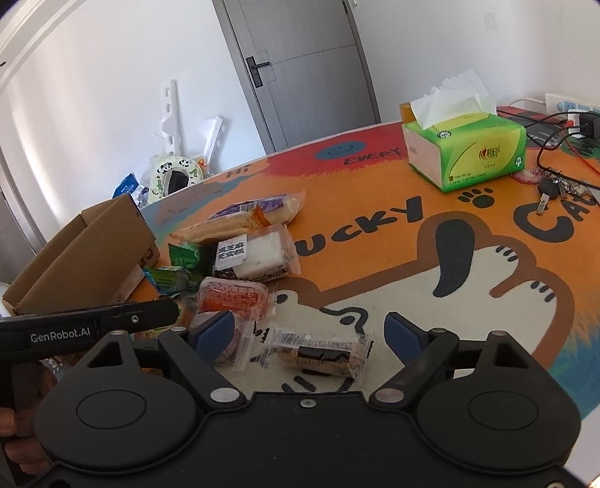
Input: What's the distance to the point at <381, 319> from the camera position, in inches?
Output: 7.0 inches.
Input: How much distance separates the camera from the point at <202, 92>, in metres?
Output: 1.632 metres.
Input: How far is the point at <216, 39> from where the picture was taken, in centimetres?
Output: 143.8 centimetres.
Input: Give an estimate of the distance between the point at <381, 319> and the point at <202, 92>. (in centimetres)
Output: 199.4 centimetres.
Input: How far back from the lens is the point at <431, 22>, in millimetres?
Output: 736 millimetres.
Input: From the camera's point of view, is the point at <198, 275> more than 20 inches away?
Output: No.
